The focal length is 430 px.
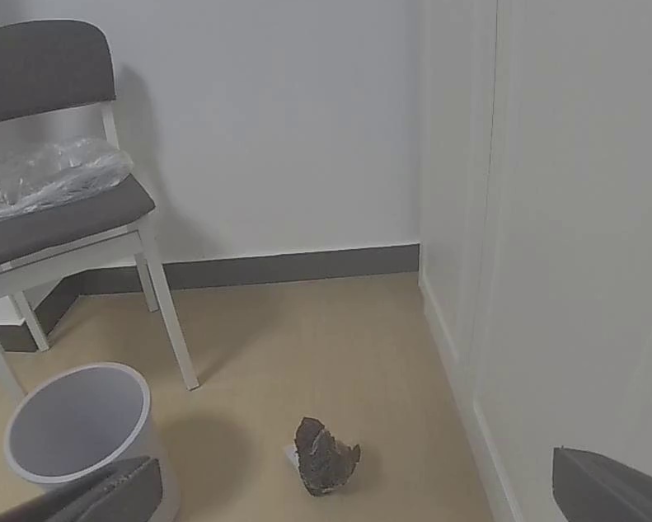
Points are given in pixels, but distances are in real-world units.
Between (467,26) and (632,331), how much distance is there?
447 mm

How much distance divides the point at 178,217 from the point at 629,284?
1130 millimetres

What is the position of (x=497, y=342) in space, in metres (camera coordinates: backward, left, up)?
(-0.528, -0.224, -0.108)

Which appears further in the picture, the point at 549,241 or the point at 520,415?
the point at 520,415

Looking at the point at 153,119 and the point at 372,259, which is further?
the point at 372,259

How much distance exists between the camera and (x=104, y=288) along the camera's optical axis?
1273 millimetres

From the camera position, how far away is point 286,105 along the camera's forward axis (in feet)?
3.428

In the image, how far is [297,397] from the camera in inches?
34.65

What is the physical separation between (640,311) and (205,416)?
0.811 meters

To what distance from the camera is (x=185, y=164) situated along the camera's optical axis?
3.645ft

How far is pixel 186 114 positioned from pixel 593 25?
98.9 centimetres

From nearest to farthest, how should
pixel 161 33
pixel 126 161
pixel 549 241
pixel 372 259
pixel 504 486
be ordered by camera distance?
pixel 549 241
pixel 504 486
pixel 126 161
pixel 161 33
pixel 372 259

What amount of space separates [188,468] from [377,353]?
0.483 meters

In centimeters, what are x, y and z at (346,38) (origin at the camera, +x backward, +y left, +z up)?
(-96.6, -4.6, 54.3)

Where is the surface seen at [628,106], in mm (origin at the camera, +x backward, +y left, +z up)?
(-238, -204, 104)

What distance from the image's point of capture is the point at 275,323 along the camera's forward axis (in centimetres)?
111.2

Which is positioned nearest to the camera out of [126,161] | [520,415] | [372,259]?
[520,415]

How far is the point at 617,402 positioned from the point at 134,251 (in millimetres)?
743

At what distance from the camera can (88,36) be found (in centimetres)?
83.2

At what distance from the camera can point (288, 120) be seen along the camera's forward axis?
3.491ft

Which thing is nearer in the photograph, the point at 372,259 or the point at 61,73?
the point at 61,73

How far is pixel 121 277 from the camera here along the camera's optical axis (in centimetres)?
125.9

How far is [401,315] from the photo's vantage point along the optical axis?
43.50 inches
